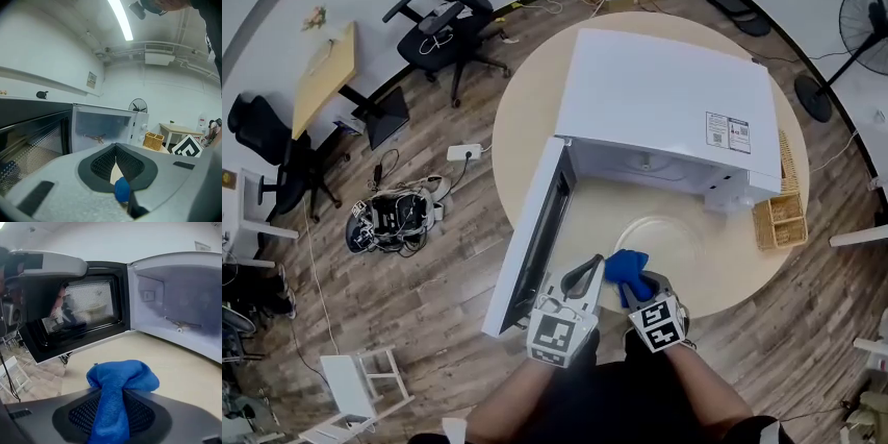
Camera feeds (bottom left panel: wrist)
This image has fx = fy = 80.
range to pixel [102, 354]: 23.7 centimeters
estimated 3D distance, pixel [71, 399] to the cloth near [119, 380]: 5.5 centimeters
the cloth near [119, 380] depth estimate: 9.0 centimeters
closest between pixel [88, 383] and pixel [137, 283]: pixel [88, 383]
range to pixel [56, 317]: 21.6 centimeters
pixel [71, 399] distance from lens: 5.8 centimeters
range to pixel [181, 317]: 33.2 centimeters
